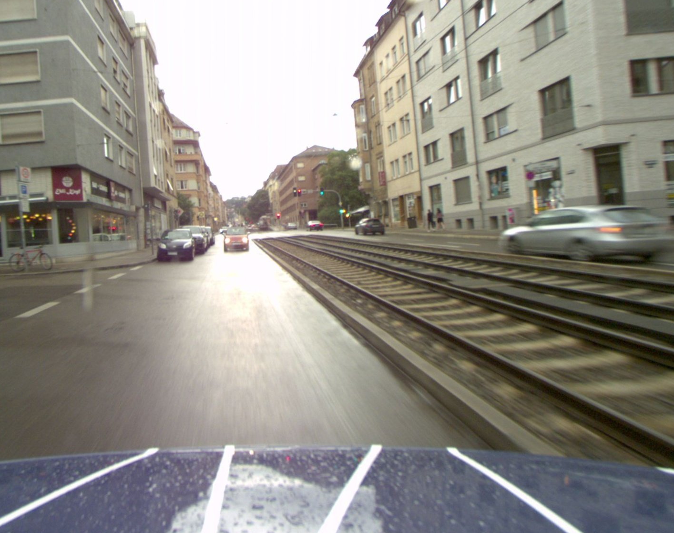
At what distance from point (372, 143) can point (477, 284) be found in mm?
42839

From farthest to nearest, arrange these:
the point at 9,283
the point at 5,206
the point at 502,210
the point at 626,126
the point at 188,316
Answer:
the point at 502,210
the point at 626,126
the point at 5,206
the point at 9,283
the point at 188,316

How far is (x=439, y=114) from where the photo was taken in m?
35.1

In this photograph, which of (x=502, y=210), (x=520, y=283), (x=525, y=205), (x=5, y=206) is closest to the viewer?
(x=520, y=283)

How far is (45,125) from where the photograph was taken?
634 inches

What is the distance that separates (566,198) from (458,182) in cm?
1060

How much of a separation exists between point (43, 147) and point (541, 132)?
80.6ft

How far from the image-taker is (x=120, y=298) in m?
9.52

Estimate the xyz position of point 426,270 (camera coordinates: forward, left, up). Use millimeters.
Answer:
(13500, -2333, -82)

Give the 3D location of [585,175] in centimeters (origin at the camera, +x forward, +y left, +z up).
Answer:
(2286, -1074, 425)

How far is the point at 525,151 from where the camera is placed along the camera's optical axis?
1045 inches

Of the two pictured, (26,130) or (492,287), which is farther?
(26,130)

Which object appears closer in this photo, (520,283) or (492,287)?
(492,287)

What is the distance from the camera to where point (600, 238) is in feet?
39.1

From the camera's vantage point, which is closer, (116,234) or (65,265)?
(65,265)

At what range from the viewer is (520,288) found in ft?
31.5

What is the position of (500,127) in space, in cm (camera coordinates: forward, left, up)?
(2852, -925, 842)

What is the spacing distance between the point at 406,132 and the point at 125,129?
26.2 meters

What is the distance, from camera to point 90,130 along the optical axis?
18.3 meters

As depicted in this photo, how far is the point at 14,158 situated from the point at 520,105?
26.1 m

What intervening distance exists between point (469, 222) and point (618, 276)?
2304 centimetres

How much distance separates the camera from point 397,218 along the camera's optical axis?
1865 inches

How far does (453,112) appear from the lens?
109 ft
